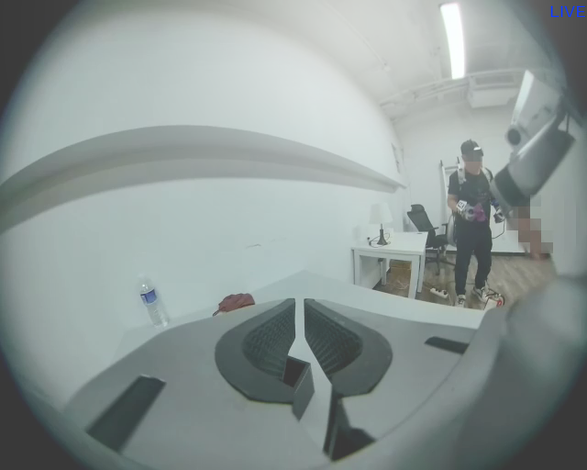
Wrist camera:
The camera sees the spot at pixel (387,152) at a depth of 161.6 cm.
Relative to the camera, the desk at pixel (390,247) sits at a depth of 92.2 cm.
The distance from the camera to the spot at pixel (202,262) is 48.6 cm.
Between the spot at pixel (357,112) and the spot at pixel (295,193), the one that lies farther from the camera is the spot at pixel (357,112).
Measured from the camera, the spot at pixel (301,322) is 38.5 cm away.
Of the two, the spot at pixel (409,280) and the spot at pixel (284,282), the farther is the spot at pixel (409,280).
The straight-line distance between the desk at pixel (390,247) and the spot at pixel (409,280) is 123.3 cm.
